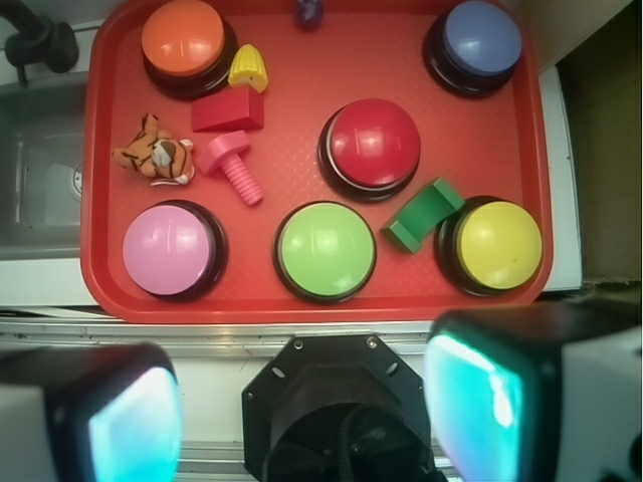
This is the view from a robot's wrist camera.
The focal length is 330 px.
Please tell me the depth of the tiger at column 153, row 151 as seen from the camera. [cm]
25.9
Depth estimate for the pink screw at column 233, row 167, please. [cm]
26.8
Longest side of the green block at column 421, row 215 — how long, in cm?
6.6
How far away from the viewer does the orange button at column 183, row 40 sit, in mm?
258
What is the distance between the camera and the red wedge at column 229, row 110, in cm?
27.7
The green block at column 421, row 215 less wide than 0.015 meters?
Nope
